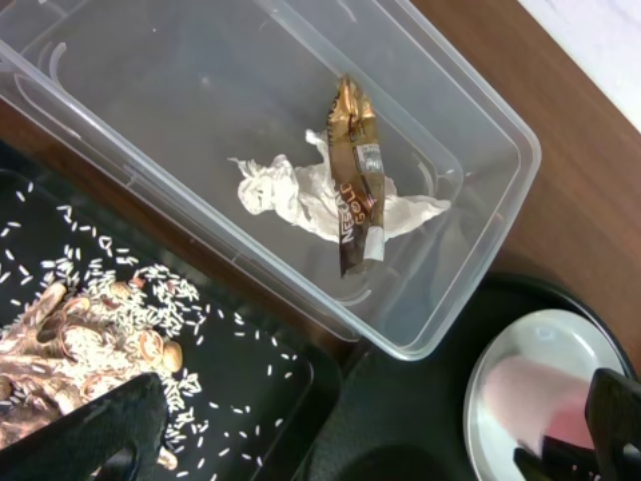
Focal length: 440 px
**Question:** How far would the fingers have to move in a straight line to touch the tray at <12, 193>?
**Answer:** 28.9 cm

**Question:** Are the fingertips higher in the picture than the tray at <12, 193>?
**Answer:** no

